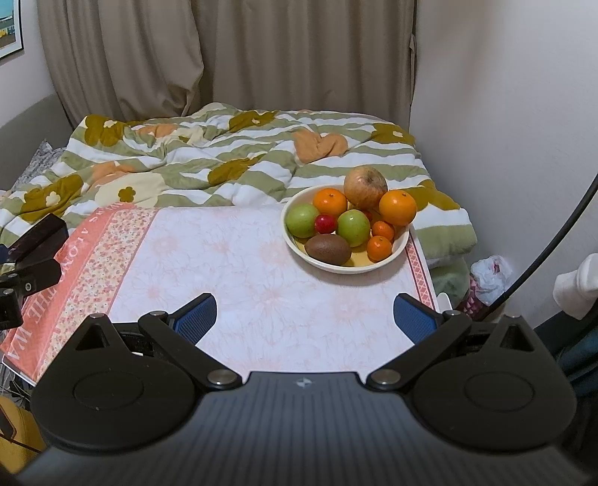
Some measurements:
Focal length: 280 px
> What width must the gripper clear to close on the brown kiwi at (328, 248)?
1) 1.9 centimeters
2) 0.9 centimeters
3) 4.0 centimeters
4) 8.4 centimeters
3)
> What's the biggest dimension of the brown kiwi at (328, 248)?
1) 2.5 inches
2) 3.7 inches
1)
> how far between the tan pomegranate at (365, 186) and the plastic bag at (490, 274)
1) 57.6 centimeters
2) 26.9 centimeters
1)
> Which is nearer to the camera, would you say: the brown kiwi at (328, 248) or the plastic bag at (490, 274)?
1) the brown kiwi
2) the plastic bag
1)
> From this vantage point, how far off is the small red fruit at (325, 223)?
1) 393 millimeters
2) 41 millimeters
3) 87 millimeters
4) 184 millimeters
1)
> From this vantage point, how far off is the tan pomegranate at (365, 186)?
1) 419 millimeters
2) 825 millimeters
1)
